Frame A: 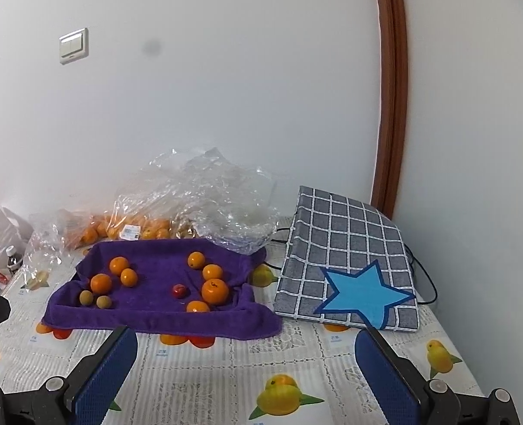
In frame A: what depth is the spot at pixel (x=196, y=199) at 578 mm
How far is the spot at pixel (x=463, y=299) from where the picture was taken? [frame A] 391 mm
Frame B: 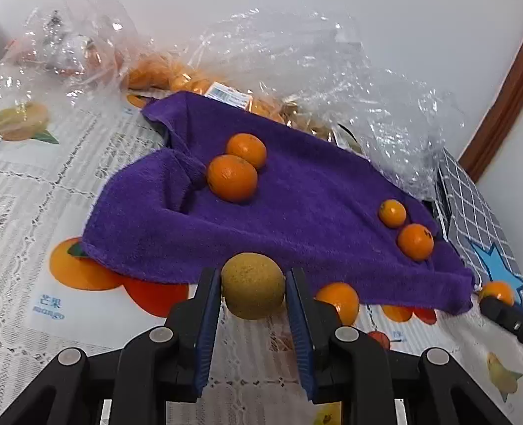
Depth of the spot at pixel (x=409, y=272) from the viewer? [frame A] 422 mm
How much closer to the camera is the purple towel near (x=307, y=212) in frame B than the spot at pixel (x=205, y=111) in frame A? 307 mm
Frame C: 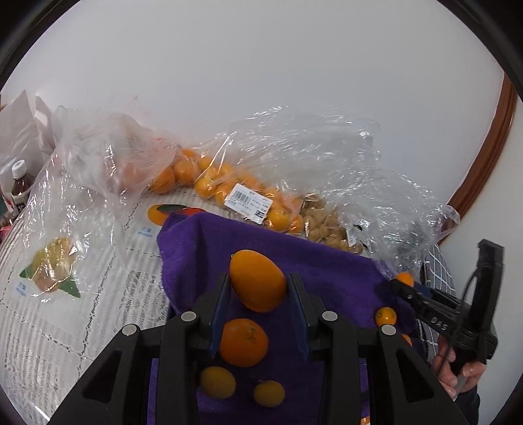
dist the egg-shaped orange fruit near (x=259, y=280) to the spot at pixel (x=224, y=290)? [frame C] 22 mm
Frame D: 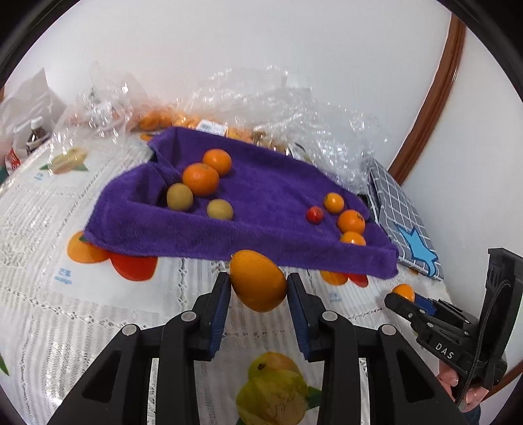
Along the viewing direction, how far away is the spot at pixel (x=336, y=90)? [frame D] 418 mm
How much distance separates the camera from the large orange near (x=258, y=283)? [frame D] 110 mm
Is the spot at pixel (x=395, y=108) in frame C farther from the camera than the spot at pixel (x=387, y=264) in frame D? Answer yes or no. yes
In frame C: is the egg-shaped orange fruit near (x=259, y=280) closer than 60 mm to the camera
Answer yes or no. no
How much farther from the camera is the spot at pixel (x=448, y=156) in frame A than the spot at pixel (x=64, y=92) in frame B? 216 mm
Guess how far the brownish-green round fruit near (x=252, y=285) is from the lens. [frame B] 113 mm
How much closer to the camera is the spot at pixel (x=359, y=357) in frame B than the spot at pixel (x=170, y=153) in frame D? 155 mm
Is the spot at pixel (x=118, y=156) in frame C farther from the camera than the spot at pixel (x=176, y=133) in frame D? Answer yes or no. no
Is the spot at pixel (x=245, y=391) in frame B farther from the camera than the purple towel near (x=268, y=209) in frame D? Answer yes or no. no
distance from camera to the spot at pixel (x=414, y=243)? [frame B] 296 mm
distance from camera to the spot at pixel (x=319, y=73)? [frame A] 587 mm
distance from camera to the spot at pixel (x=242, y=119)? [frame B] 334 mm
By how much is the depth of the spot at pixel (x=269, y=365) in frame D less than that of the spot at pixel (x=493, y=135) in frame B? 485 mm
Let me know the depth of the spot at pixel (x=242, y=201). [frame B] 255 mm
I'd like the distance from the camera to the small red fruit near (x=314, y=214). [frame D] 258 mm
